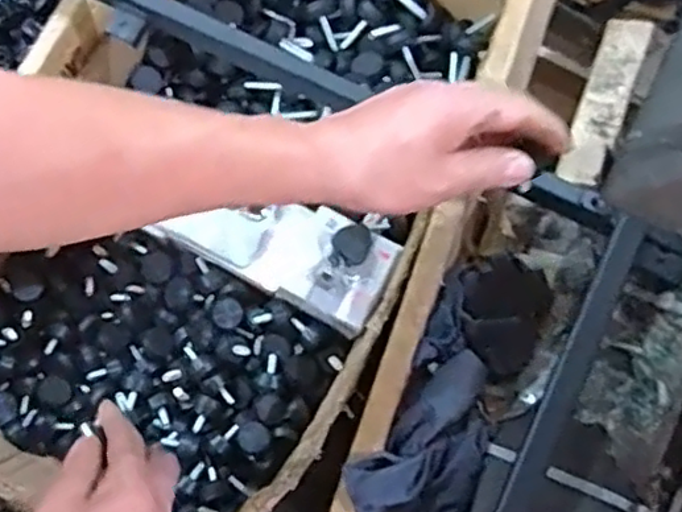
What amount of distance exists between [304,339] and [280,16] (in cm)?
32.7

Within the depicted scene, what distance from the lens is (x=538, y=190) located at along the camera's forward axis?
0.580 m

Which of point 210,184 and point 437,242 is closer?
point 210,184

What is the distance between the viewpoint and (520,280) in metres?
0.624

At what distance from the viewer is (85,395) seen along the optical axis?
26.22 inches

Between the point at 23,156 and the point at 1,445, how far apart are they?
0.393 meters

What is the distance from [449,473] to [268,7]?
0.472 metres

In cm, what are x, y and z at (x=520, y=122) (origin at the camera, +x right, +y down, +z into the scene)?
(10.8, -8.2, 48.4)

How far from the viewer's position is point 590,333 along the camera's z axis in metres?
0.549

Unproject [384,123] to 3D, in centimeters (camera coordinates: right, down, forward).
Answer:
(2.4, -7.7, 45.1)

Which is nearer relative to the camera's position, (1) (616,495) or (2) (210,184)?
(2) (210,184)

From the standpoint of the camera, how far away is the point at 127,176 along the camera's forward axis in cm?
38.6

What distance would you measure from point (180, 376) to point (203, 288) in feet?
0.274

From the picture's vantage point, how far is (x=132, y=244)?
705mm

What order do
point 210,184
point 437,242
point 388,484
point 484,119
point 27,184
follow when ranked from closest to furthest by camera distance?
point 27,184, point 210,184, point 484,119, point 388,484, point 437,242

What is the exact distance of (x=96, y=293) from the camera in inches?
27.31

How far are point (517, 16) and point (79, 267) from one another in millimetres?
441

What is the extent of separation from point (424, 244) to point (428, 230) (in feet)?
0.042

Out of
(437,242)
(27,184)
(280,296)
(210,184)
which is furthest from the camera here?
(280,296)

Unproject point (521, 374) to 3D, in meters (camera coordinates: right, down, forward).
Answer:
(0.133, 0.089, 0.588)

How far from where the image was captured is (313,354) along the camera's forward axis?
2.232 feet

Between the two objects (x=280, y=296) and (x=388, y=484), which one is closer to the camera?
(x=388, y=484)

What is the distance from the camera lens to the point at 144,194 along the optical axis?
0.403 m
